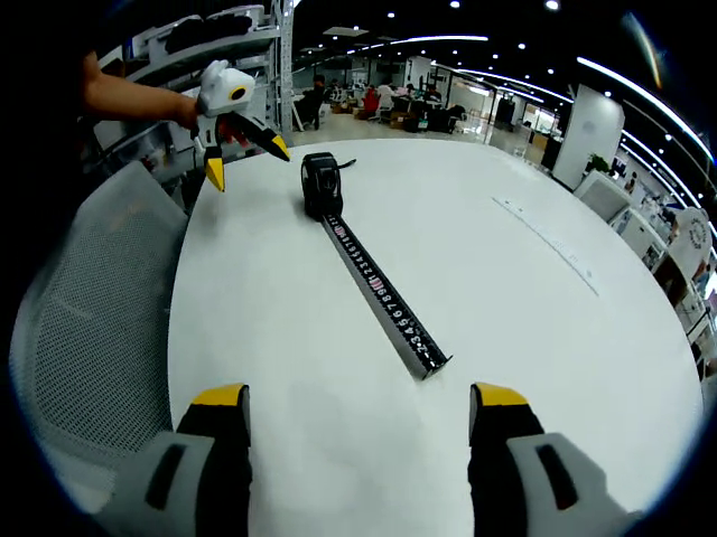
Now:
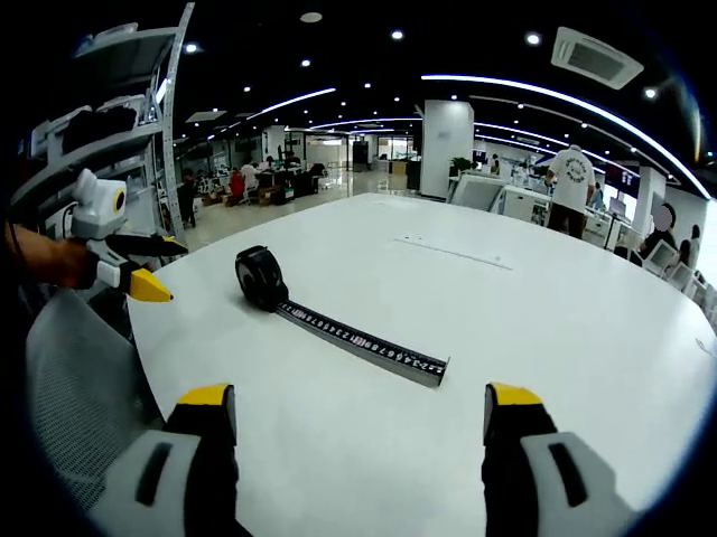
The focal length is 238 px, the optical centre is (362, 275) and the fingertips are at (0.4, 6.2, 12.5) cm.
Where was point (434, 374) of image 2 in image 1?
[424, 364]
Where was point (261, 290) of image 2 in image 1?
[314, 195]
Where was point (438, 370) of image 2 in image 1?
[432, 362]
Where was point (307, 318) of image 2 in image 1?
[344, 238]
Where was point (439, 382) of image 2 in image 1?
[425, 376]
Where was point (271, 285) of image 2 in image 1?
[325, 194]
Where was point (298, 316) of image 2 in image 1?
[338, 233]
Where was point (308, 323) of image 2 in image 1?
[342, 244]
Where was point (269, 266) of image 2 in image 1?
[327, 175]
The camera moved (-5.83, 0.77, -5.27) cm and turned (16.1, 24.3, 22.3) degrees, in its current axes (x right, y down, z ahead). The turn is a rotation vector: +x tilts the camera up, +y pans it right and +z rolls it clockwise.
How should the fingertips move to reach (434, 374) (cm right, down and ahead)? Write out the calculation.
Match in image 1: (424, 364)
Lens distortion: small
With the camera's turn undone = (424, 364) rotated by (-16.1, -24.3, -22.3) degrees = (371, 428)
Parallax in x = 371 - 434 = -63 px
Pixels from centre = 371 - 362 = 9 px
Depth = (focal length * move right - pixels from centre * move ahead) / parallax = (238 * (-5.83) - 9 * (-5.27)) / (-63) = (-1387.54 - (-47.43)) / (-63) = -1340.11 / (-63) = 21.3 cm
Right of the camera: about 7.1 cm
Down from the camera: about 9.7 cm
From the fingertips = (right, down, depth) - fingertips = (7.1, 9.7, 21.3) - (0.4, 6.2, 12.5) = (6.7, 3.5, 8.8) cm
Between the fingers? no
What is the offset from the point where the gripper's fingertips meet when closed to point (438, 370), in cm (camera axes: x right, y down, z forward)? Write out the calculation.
Match in image 1: (432, 362)
Lens distortion: small
With the camera's turn undone = (432, 362) rotated by (-16.1, -24.3, -22.3) degrees = (377, 421)
Parallax in x = 377 - 438 = -61 px
Pixels from centre = 377 - 362 = 15 px
Depth = (focal length * move right - pixels from centre * move ahead) / parallax = (238 * (-5.83) - 15 * (-5.27)) / (-61) = (-1387.54 - (-79.05)) / (-61) = -1308.49 / (-61) = 21.5 cm
Right of the camera: about 7.6 cm
Down from the camera: about 9.5 cm
From the fingertips = (right, down, depth) - fingertips = (7.6, 9.5, 21.5) - (0.4, 6.2, 12.5) = (7.2, 3.3, 9.0) cm
Between the fingers? no
